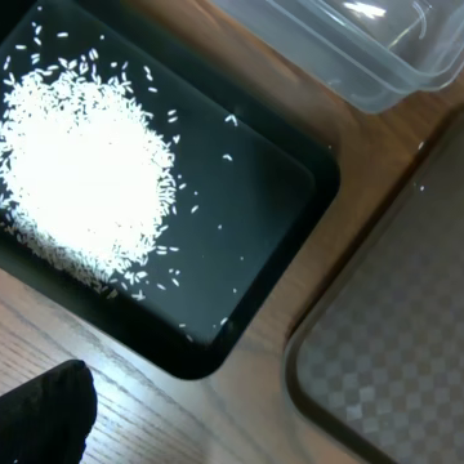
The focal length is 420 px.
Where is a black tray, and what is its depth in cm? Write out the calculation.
Location: (263, 193)
Endpoints: (22, 279), (172, 37)
Span in the image = √((172 - 22)² + (279 - 37)²) = 285 px
Actual span ≈ 20.7 cm
Depth = focal length · actual span / span in the image = 420 · 20.7 / 285 = 30.5 cm
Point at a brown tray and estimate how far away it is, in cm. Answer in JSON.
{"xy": [444, 300], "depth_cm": 34.0}
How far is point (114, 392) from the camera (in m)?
0.309
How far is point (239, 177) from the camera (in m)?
0.323
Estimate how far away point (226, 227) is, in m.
0.320
